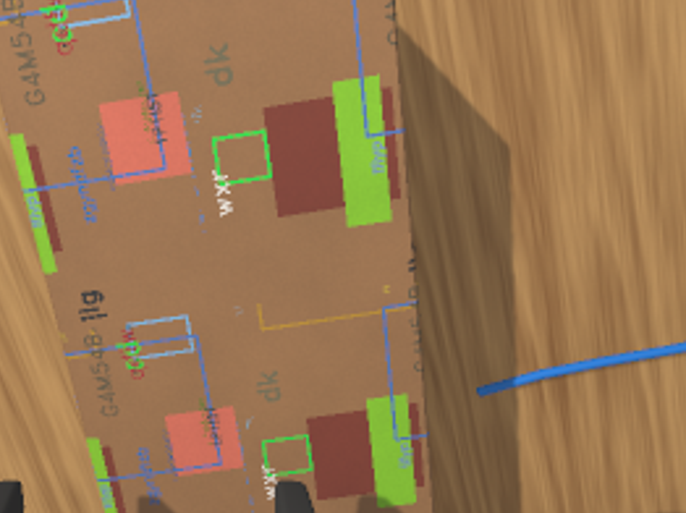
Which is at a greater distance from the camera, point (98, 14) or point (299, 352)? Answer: Point (299, 352)
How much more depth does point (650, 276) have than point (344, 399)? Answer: Approximately 9.5 cm
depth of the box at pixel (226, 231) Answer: Approximately 14.6 cm
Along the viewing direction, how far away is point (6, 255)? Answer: Approximately 21.6 cm
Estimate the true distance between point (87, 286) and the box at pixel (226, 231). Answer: Approximately 3.3 cm
